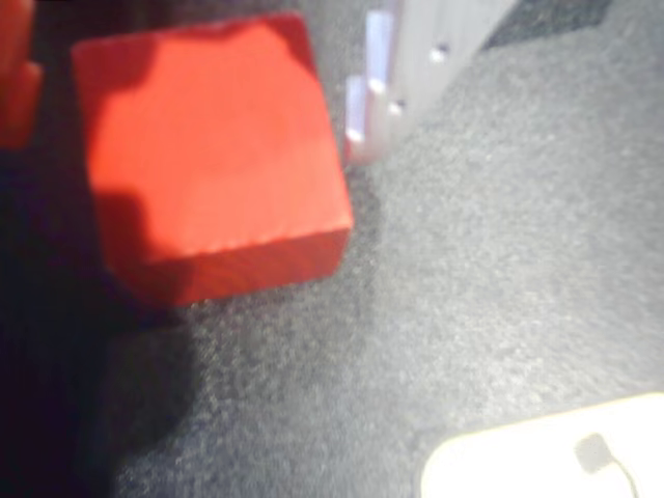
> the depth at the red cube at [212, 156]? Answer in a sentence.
The distance between the lens and the red cube at [212, 156] is 77 mm.
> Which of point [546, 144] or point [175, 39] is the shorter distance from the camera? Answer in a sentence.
Comparing point [546, 144] with point [175, 39], the nearer to the camera is point [175, 39].
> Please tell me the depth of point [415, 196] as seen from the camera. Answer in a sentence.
The range from the camera to point [415, 196] is 102 mm.
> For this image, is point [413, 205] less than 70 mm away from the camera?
No
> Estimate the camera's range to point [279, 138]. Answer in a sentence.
From where the picture was taken, point [279, 138] is about 79 mm away.
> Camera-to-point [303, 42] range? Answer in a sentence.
From the lens, point [303, 42] is about 83 mm away.
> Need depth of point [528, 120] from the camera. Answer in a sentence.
Relative to the camera, point [528, 120] sits at a depth of 108 mm.
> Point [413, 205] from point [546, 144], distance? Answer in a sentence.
A straight line from point [413, 205] to point [546, 144] would be 25 mm long.
